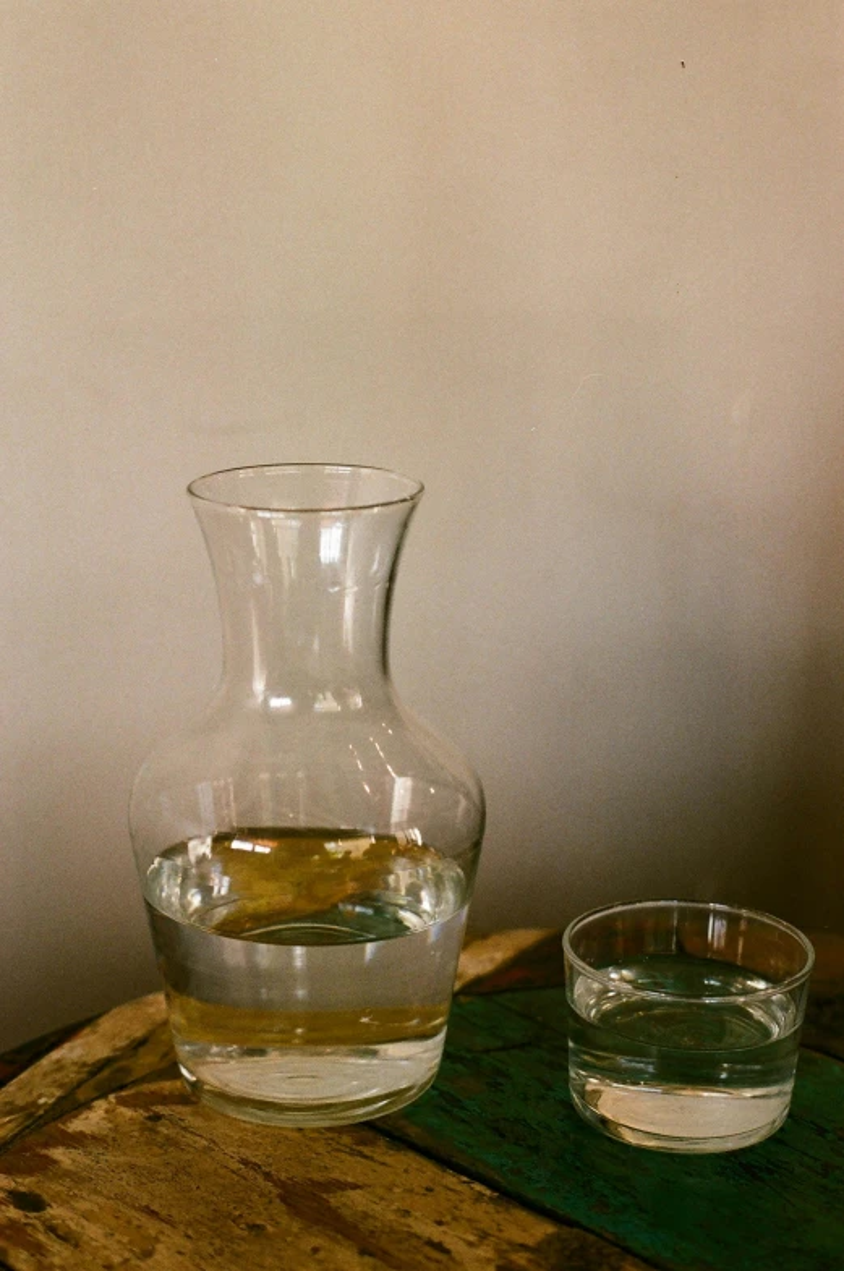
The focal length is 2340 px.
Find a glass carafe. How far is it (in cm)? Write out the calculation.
Pixel: (306, 815)
Opposite edges: (302, 465), (311, 1121)
Apparent span = √((311 - 302)² + (1121 - 465)²) = 656 px
Actual span ≈ 21.8 cm
Distance from the camera = focal length × actual span / apparent span = 2340 × 21.8 / 656 = 77.8 cm
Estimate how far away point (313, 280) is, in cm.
97.4
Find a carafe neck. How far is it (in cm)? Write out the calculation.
Pixel: (305, 603)
Opposite edges: (297, 512), (313, 709)
Apparent span = √((313 - 297)² + (709 - 512)²) = 198 px
Actual span ≈ 6.6 cm
Distance from the camera = focal length × actual span / apparent span = 2340 × 6.6 / 198 = 78.0 cm
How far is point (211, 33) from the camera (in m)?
0.929
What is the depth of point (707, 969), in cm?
81.7
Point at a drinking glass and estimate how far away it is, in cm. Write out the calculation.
Pixel: (684, 1020)
Opposite edges: (671, 901), (697, 1150)
Apparent span = √((697 - 671)² + (1150 - 901)²) = 250 px
Actual span ≈ 8.2 cm
Distance from the camera = focal length × actual span / apparent span = 2340 × 8.2 / 250 = 76.8 cm
